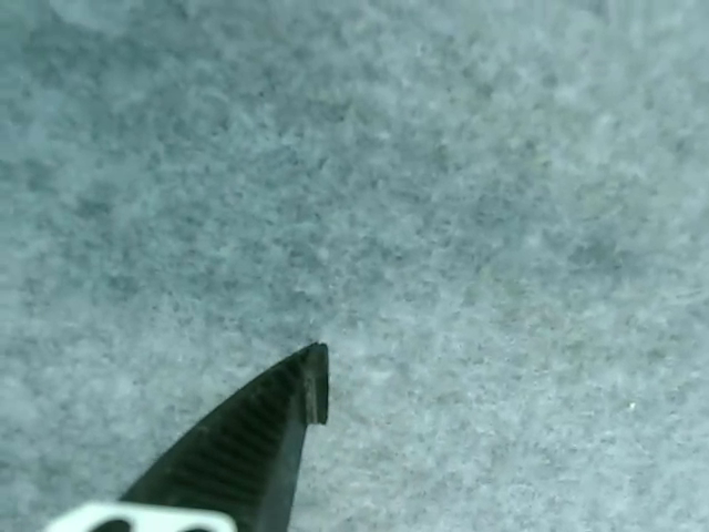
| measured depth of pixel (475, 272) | 5.0 inches. |
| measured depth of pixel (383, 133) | 4.6 inches. |
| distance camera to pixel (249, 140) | 4.6 inches. |
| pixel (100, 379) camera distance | 5.2 inches. |
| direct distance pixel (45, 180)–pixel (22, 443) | 2.9 inches. |
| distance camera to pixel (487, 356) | 5.2 inches. |
